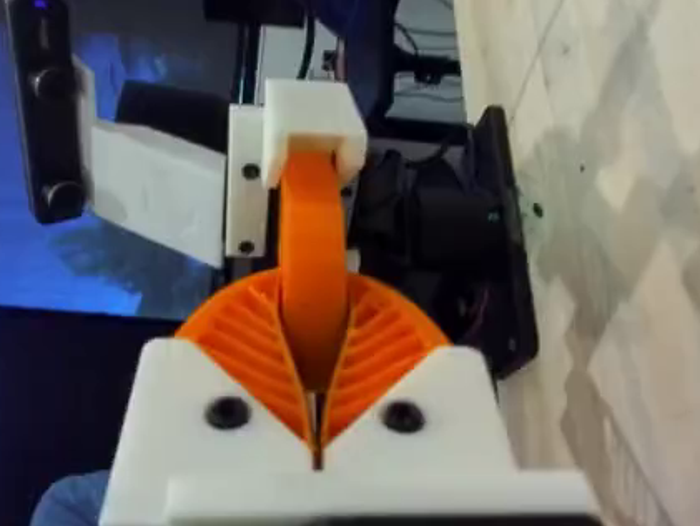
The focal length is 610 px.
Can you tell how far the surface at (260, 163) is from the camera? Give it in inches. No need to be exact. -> 10 inches.
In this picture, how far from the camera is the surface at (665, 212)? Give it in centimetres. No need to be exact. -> 28 centimetres.
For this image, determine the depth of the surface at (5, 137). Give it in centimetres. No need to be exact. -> 247 centimetres.
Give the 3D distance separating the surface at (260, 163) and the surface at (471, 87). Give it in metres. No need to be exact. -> 0.34 metres.
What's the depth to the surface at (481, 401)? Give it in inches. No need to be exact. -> 6 inches.
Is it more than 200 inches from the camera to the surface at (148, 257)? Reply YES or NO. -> NO.
